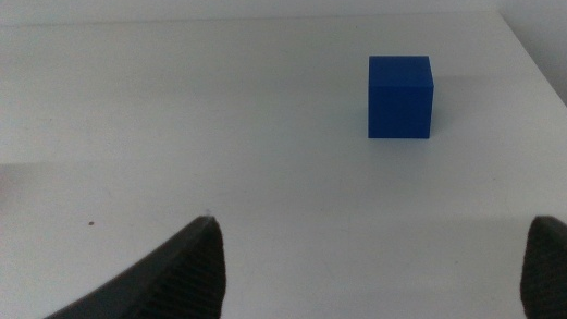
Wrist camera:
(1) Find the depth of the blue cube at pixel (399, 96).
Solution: about 36.8cm
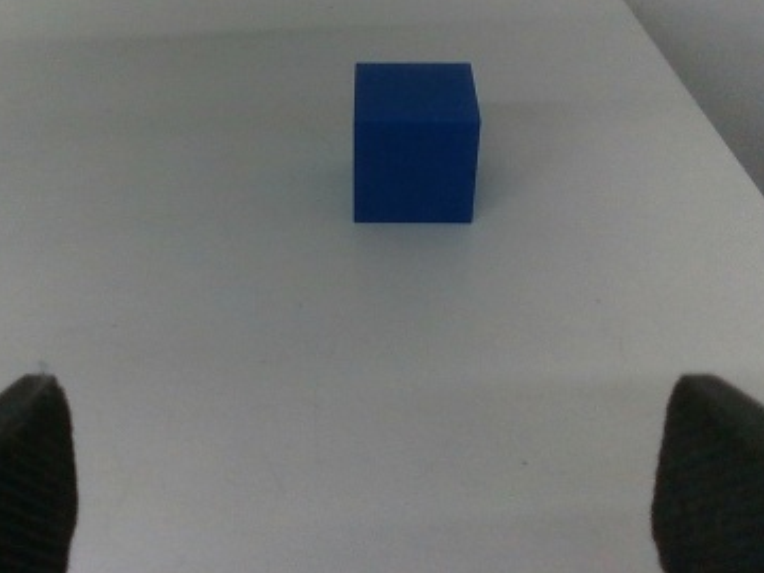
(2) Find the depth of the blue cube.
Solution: about 36.9cm
